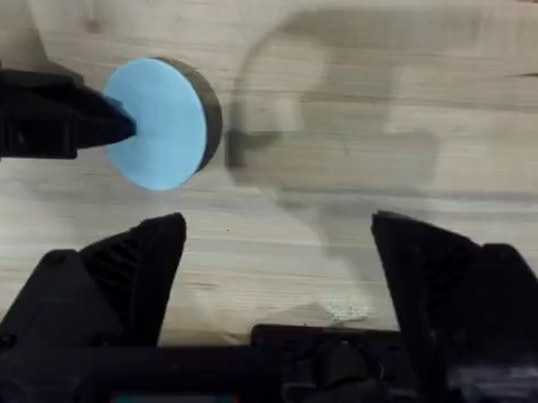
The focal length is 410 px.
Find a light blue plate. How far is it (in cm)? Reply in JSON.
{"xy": [157, 157], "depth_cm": 37.0}
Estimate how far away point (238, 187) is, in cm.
40.1
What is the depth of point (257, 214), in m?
0.409
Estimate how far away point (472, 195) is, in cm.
39.9
